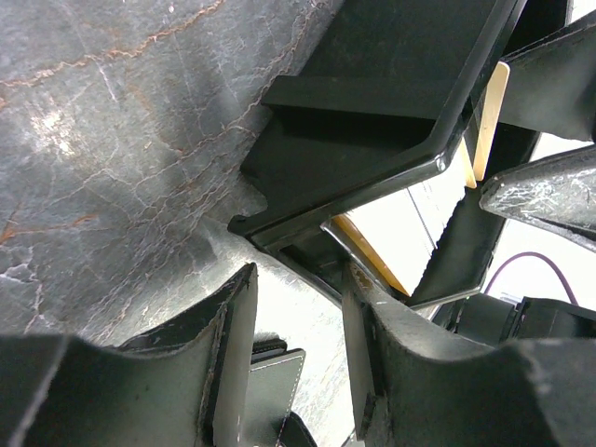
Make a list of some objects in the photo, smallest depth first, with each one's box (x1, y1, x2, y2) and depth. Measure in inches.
- black plastic tray: [229, 0, 569, 307], 4.3 in
- wooden stick: [332, 215, 410, 296], 4.6 in
- wooden stick: [457, 138, 477, 189], 6.6 in

